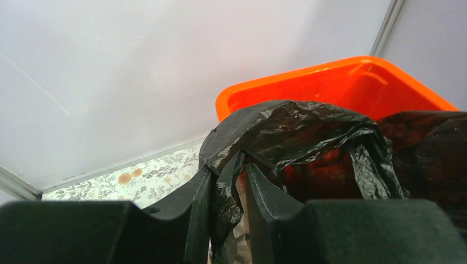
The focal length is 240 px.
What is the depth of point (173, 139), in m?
0.77
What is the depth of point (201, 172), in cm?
12.3
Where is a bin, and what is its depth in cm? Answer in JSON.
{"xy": [360, 83], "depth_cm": 41.6}
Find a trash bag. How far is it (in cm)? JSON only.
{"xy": [296, 137], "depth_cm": 16.5}
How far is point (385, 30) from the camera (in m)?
0.76
